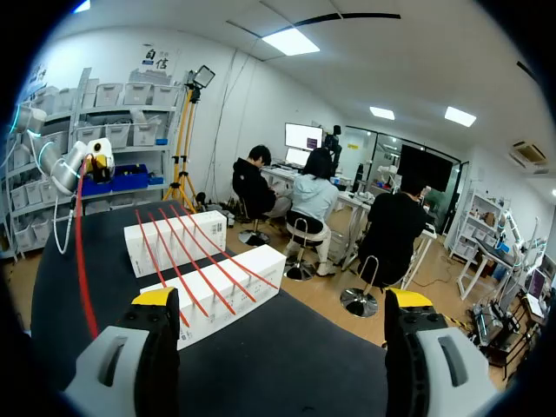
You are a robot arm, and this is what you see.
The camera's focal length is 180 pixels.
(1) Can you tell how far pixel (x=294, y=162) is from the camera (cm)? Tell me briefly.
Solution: Depth: 266 cm.
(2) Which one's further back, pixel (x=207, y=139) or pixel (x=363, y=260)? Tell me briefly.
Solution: Pixel (x=207, y=139), I'd say.
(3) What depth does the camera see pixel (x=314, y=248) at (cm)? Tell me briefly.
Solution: I'd say 221 cm.
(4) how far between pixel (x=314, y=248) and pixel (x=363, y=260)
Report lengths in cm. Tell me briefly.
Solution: Looks like 102 cm.
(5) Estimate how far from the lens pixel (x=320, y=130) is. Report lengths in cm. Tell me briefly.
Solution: It's 221 cm away.
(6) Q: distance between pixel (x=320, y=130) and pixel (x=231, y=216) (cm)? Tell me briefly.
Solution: That's roughly 165 cm.
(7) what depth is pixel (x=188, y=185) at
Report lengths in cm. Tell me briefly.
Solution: Somewhere near 242 cm.
